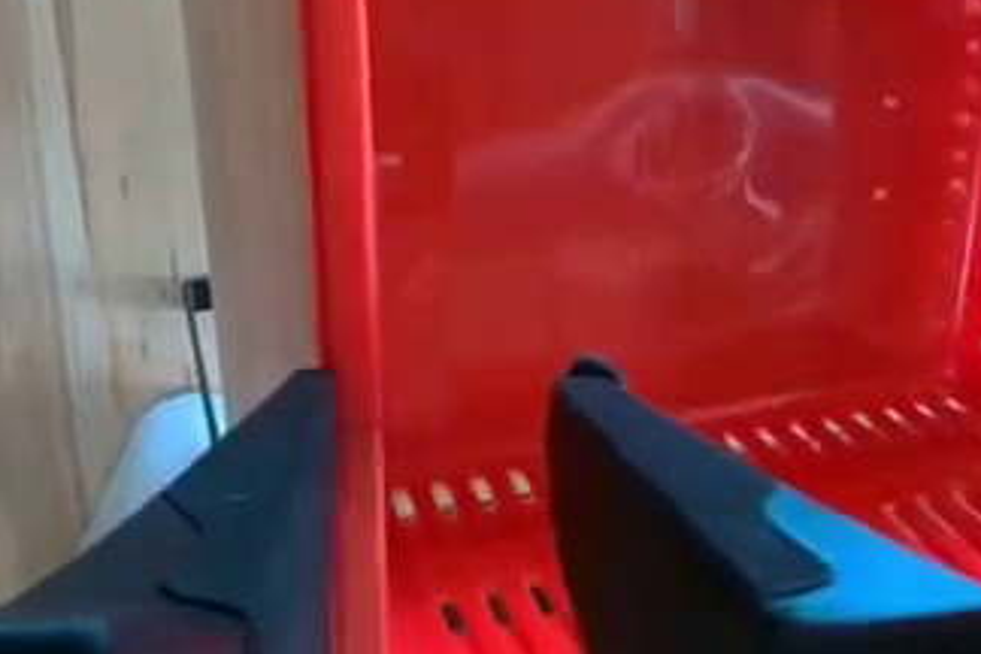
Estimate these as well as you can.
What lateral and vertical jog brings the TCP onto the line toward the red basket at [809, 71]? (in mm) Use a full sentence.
The planar move that aligns the end effector with the red basket is 70 mm right and 23 mm up.
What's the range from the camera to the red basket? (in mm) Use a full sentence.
In this image, the depth of the red basket is roughly 174 mm.
